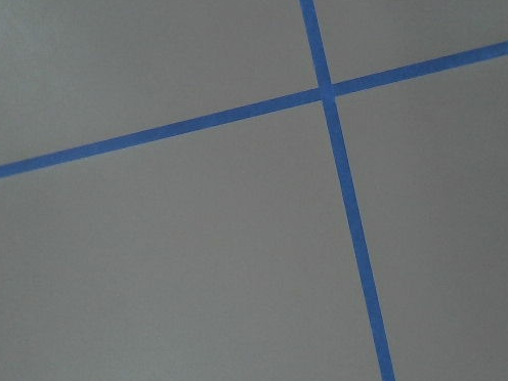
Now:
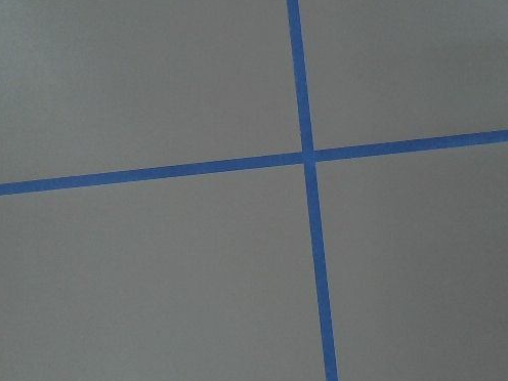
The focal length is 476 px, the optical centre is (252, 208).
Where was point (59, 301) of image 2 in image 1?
[80, 282]
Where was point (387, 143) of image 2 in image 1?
[413, 65]
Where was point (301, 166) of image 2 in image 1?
[320, 103]
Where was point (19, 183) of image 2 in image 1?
[20, 163]
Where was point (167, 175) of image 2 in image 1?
[175, 133]
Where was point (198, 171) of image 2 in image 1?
[207, 124]
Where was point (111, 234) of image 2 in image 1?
[123, 204]
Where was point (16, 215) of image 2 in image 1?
[22, 197]
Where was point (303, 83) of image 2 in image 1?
[311, 9]
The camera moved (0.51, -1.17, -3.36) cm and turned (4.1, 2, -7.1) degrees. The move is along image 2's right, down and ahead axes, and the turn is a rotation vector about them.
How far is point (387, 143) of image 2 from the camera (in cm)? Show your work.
Same point in image 1: (413, 65)
Lens distortion: small
Corrected for the turn = (413, 65) rotated by (-4.1, -2, 7.1) degrees = (406, 122)
Shift in y = 122 − 143 = -21 px
Pixels from centre = 122 − 208 = -86 px
Depth = (focal length × move down − pixels from centre × move ahead) / shift = (476 × (-1.17) − (-86) × (-3.36)) / (-21) = (-556.92 − 288.96) / (-21) = -845.88 / (-21) = 40.3 cm
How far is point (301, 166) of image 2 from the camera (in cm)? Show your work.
Same point in image 1: (320, 103)
Lens distortion: small
Corrected for the turn = (320, 103) rotated by (-4.1, -2, 7.1) degrees = (313, 147)
Shift in y = 147 − 166 = -19 px
Pixels from centre = 147 − 208 = -61 px
Depth = (focal length × move down − pixels from centre × move ahead) / shift = (476 × (-1.17) − (-61) × (-3.36)) / (-19) = (-556.92 − 204.96) / (-19) = -761.88 / (-19) = 40.1 cm
